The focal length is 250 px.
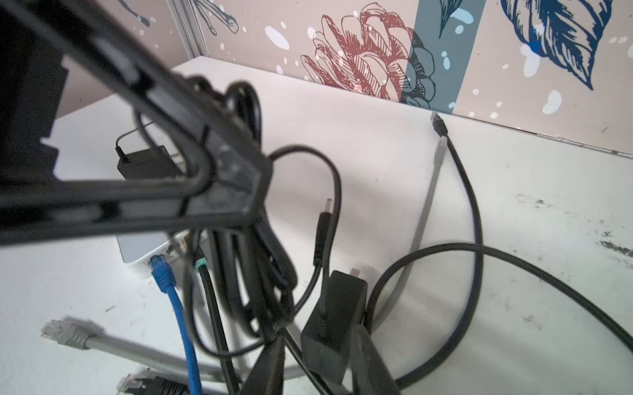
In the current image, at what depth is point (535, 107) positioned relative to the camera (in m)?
0.335

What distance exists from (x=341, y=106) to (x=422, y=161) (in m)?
0.166

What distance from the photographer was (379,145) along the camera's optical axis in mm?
327

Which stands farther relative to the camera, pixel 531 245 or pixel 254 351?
pixel 531 245

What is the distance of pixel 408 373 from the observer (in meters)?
0.161

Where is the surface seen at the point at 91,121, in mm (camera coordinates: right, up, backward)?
(-396, 126, -434)

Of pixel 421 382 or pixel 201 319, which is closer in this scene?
pixel 421 382

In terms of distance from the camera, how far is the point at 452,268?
0.683ft

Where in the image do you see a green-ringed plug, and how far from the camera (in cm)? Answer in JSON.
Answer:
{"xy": [200, 266], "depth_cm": 21.2}

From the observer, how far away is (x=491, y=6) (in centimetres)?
30.8

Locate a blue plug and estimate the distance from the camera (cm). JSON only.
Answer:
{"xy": [160, 272], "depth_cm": 20.8}

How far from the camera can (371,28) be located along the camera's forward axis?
1.322 ft

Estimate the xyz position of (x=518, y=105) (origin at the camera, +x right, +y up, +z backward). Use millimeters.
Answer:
(286, 122, -344)

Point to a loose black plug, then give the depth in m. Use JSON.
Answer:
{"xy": [148, 391], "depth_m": 0.162}

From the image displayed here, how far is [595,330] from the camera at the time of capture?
171mm

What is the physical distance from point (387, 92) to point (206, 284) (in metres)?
0.406

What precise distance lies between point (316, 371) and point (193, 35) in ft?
2.479

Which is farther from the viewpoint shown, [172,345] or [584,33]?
[584,33]

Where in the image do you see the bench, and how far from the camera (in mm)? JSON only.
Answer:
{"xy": [538, 284], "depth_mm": 194}

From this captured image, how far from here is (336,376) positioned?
145mm

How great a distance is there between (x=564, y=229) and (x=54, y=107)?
34.2cm

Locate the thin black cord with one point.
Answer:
(336, 178)

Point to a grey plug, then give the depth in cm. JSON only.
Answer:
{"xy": [66, 332], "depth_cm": 19.3}
